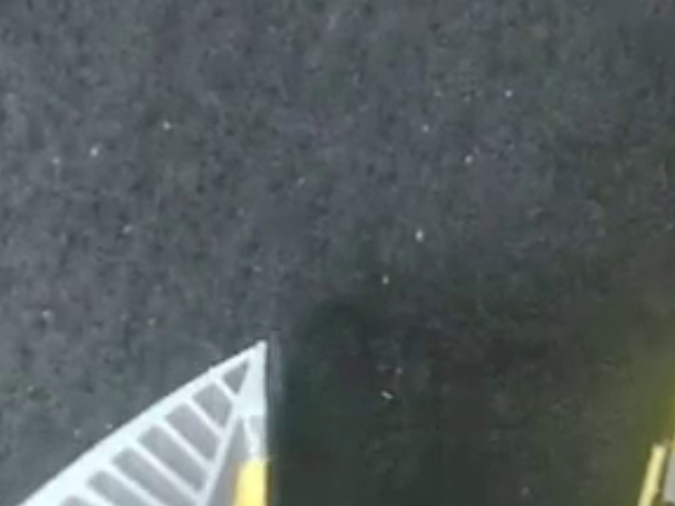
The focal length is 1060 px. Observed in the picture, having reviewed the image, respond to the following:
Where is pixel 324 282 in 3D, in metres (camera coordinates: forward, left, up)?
(0.145, 0.002, -0.004)

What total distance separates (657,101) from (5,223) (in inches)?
3.49

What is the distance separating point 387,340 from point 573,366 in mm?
26

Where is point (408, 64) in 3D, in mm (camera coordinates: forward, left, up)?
(140, -9, 25)

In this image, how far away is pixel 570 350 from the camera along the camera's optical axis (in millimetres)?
145

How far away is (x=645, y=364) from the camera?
5.73 inches

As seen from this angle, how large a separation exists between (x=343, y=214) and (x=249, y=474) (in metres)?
0.041

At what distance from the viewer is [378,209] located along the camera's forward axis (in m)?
0.143

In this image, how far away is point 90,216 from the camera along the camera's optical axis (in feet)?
0.474

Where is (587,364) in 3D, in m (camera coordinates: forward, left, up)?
(0.146, -0.034, -0.015)

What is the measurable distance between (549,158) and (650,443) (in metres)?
0.042

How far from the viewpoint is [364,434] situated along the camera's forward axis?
14.8 cm

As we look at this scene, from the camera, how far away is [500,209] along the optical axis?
0.143 meters

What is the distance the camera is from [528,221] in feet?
0.469

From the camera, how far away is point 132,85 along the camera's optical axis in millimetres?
142

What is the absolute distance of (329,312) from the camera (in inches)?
5.73
